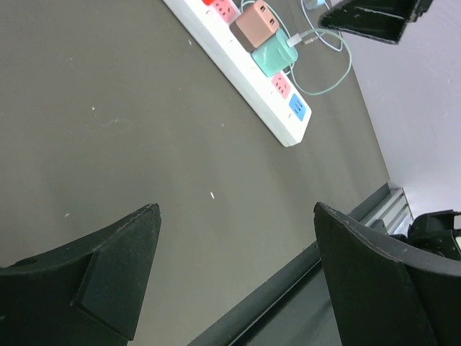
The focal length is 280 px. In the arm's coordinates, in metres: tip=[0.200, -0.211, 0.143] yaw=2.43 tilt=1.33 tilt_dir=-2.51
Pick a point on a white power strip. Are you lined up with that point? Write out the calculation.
White power strip: at (272, 97)
Spot straight below the gripper: (134, 236)
Gap right in the image ≈ 0.149 m
Gap up in the image ≈ 0.193 m
Image right, in the arm's axes = (cos(yaw), sin(yaw)) = (cos(2.43), sin(2.43)) = (-0.757, 0.653)
Image up, in the arm's axes = (-sin(yaw), cos(yaw)) = (-0.653, -0.757)
Move = gap right × image right + gap up × image up = 0.149 × (-0.757, 0.653) + 0.193 × (-0.653, -0.757) = (-0.239, -0.049) m
Target = tip + move = (0.200, -0.211) + (-0.239, -0.049) = (-0.039, -0.260) m
Length of the move = √((-0.239)² + (-0.049)²) = 0.244 m
Lined up (within 0.02 m)? 0.244 ≥ 0.02, so no
